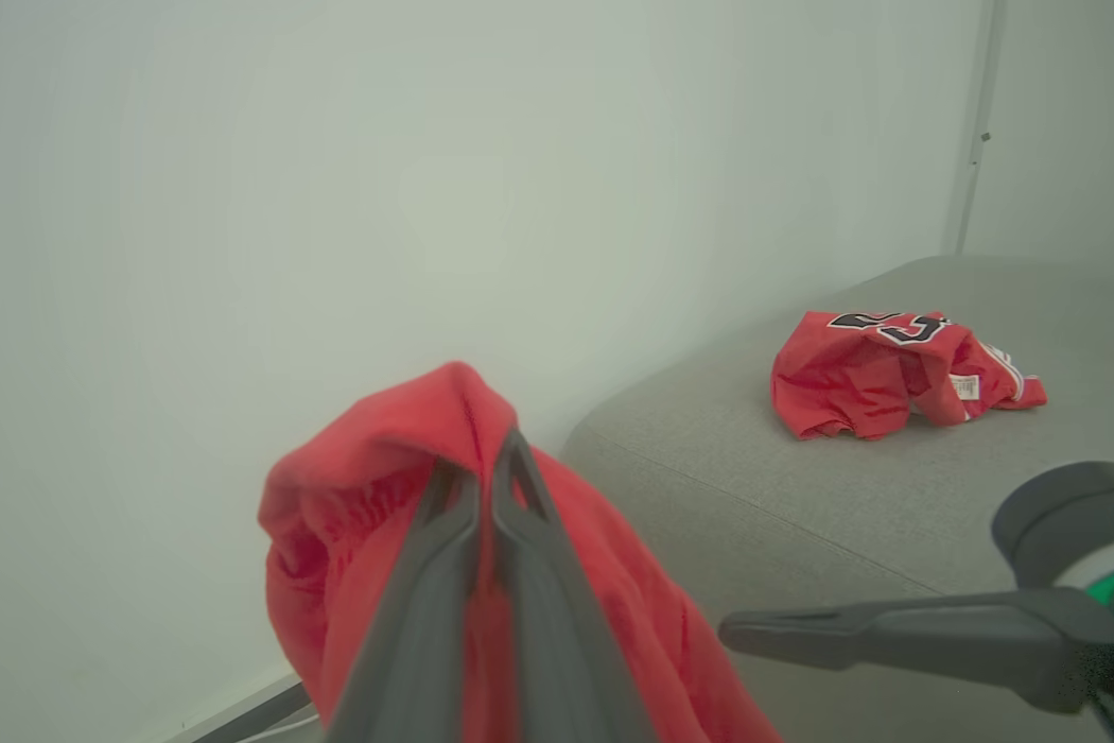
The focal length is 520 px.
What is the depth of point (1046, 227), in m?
1.04
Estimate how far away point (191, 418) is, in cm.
51.1
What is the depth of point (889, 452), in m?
0.45
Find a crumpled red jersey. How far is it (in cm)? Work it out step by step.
Pixel: (886, 376)
Opposite edges: (908, 313), (908, 416)
Size in the image = 416 - 313 = 103 px
Real size ~ 9.2 cm
Distance from the camera = focal length * real size / size in the image = 520 * 9.2 / 103 = 46.4 cm
